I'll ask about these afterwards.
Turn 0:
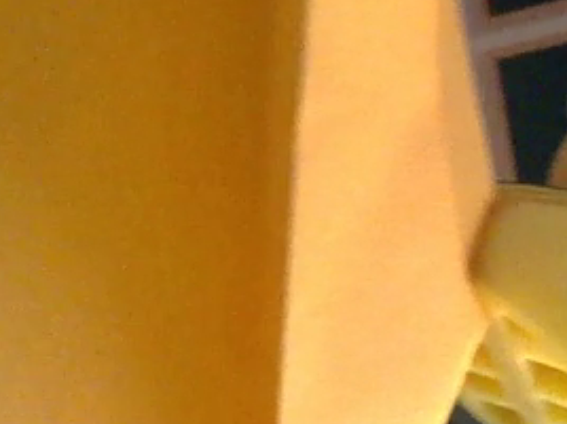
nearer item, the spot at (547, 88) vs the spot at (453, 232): The spot at (453, 232).
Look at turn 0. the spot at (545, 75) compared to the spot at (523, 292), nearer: The spot at (523, 292).
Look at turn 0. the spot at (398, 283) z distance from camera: 12.5 cm.
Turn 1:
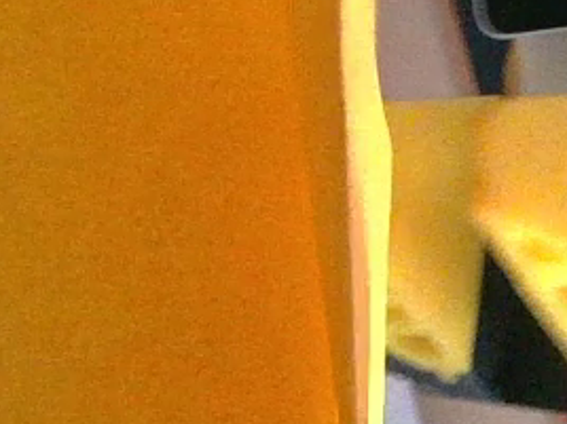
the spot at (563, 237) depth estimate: 11.0 cm.
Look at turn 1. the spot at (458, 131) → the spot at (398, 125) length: 1.5 cm.
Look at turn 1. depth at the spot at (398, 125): 14.1 cm.
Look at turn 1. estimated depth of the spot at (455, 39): 75.3 cm.
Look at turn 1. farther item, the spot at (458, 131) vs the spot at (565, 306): The spot at (458, 131).
